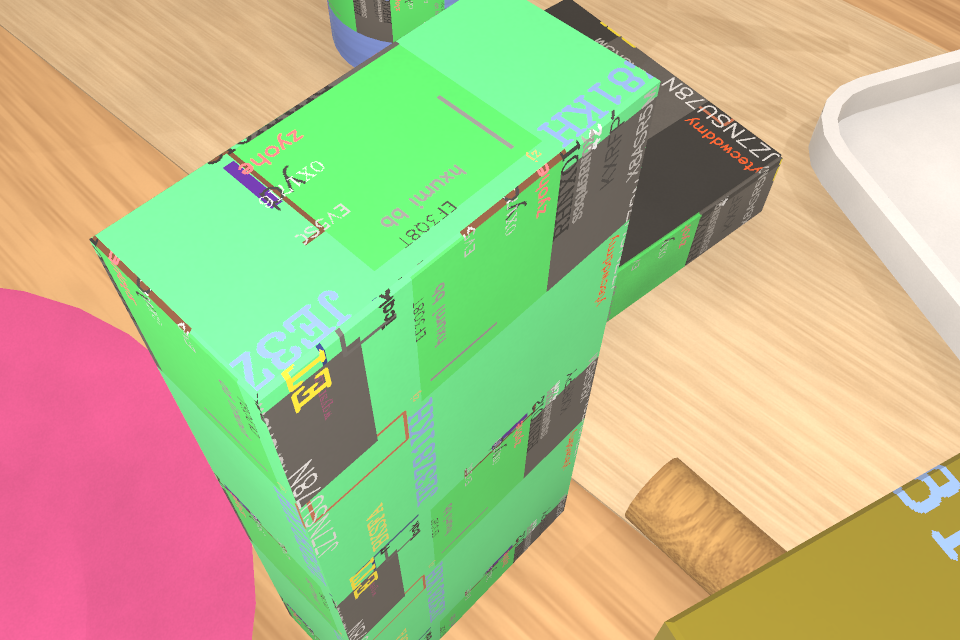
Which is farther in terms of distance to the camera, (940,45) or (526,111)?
(940,45)

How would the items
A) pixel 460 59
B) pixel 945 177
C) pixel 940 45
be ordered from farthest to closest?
pixel 940 45 > pixel 945 177 > pixel 460 59

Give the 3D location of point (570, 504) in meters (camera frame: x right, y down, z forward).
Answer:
(0.030, 0.060, 0.303)

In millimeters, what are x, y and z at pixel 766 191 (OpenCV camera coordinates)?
(112, -50, 361)

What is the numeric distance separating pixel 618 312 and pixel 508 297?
0.191m

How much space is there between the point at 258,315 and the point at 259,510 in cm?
7.0

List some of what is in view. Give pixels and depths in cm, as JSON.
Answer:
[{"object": "box", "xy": [399, 310], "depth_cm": 13.1}]

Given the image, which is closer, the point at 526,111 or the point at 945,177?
the point at 526,111

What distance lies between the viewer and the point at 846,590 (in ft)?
0.417

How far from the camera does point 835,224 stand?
370 millimetres

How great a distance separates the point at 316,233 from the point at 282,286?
1.0cm

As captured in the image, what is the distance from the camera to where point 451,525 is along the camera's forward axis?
0.215 meters

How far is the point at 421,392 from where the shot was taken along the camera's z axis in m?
0.154

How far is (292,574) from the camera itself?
0.684ft

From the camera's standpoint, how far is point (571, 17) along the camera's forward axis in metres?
0.390

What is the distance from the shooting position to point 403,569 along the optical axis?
0.679ft

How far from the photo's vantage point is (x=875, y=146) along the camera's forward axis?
390 mm

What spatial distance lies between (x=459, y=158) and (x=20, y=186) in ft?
0.990
